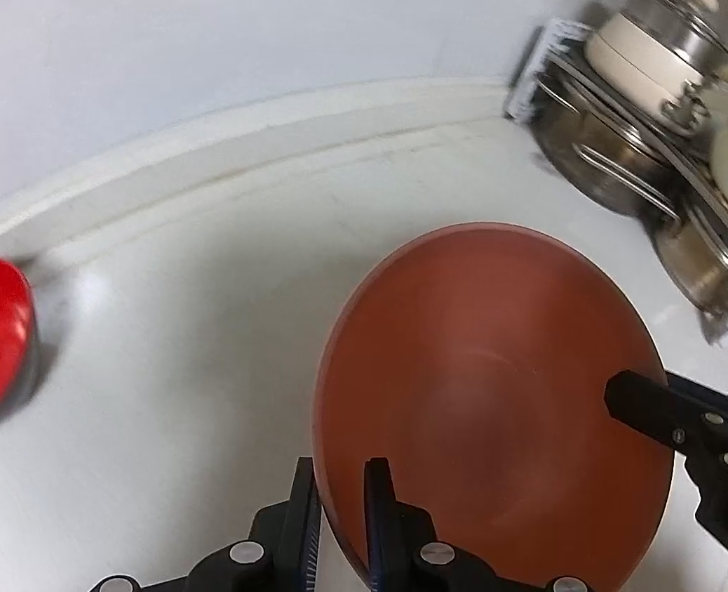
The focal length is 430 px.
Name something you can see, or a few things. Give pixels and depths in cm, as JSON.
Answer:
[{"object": "dish rack", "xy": [686, 161], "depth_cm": 34.3}, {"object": "large brown plate", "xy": [491, 390], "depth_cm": 14.3}, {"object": "white counter", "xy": [182, 320], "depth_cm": 26.6}]

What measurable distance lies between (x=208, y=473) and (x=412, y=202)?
0.891 ft

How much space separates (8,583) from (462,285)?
0.292 m

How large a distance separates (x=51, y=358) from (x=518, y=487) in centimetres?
28.3

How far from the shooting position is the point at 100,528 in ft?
0.599

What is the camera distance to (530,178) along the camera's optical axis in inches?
17.42

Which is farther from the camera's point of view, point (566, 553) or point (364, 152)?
point (364, 152)

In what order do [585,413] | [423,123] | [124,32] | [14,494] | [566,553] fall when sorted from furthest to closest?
[423,123], [124,32], [14,494], [585,413], [566,553]

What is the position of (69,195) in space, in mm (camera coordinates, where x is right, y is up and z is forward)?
(-213, 83, 259)

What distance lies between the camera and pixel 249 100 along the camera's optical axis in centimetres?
31.6

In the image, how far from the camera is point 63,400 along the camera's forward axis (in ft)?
0.715

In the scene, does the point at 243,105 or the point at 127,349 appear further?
the point at 243,105

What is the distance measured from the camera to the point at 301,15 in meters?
0.275

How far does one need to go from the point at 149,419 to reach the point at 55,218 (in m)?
0.174

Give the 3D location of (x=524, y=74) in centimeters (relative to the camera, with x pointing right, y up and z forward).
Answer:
(19.0, 27.0, 44.1)

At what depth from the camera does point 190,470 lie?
21.5 cm

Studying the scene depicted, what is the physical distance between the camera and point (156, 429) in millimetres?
223

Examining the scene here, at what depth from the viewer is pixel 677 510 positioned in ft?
0.841
